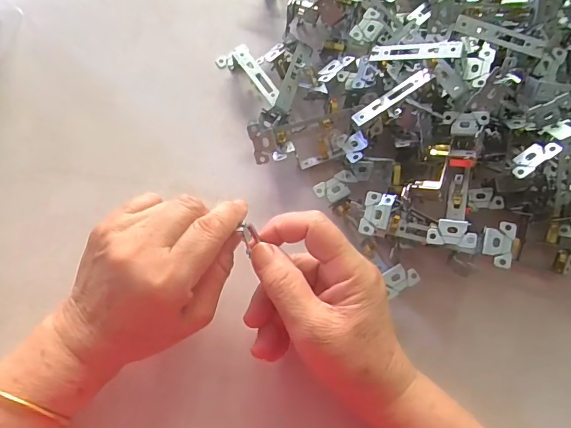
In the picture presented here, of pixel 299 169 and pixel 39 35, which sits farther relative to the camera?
pixel 39 35

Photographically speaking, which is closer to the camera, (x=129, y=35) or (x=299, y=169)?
(x=299, y=169)

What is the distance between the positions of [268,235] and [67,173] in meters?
0.20

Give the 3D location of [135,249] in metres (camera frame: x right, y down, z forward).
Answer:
(-0.087, 0.021, 0.251)

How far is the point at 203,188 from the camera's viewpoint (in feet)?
1.20

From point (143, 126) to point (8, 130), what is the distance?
11.6 centimetres

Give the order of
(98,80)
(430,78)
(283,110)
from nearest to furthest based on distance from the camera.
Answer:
(430,78), (283,110), (98,80)

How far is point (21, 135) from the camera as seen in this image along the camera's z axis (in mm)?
377

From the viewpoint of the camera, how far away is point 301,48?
37.2 centimetres

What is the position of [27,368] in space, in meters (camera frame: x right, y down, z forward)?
(-0.156, 0.094, 0.263)

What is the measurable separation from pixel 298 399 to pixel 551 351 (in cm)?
20.4

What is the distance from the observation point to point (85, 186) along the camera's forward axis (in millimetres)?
363

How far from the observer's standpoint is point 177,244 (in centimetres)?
26.0

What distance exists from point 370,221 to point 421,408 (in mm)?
125

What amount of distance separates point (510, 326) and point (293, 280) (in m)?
0.20

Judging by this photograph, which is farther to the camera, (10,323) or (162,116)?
(162,116)

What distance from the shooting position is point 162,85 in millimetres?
396

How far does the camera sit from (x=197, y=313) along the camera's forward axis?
27.9 centimetres

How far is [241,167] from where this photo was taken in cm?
37.2

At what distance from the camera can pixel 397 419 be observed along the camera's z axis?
254mm

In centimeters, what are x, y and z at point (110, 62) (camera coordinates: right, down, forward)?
(-16.2, -14.1, 40.0)

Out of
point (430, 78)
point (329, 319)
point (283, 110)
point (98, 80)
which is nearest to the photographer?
point (329, 319)

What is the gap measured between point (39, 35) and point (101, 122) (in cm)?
11.5
